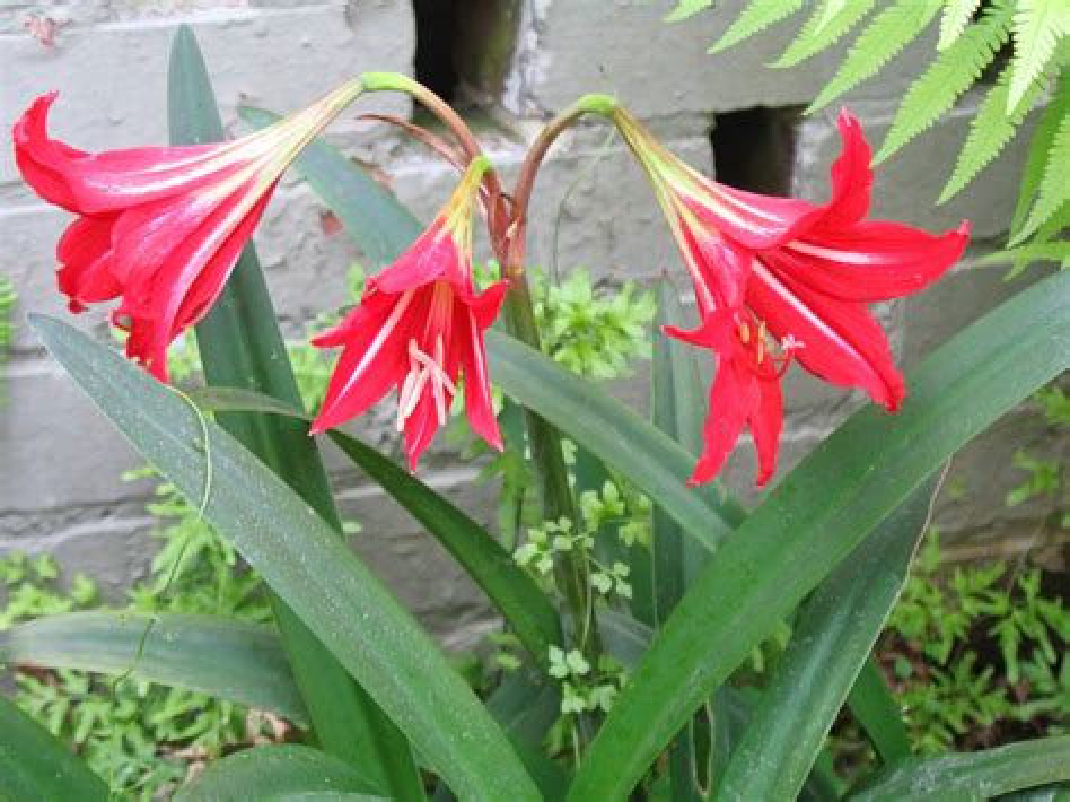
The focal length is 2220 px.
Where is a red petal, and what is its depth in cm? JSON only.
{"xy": [870, 260], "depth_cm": 74.3}
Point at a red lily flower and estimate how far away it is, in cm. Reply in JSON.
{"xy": [791, 281], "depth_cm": 75.6}
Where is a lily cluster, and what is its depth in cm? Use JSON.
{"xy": [441, 303], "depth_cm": 73.9}
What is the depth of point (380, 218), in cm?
92.8
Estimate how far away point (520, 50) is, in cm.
114.7
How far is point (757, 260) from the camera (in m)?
0.76
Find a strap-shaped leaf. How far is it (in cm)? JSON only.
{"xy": [283, 452], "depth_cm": 87.7}
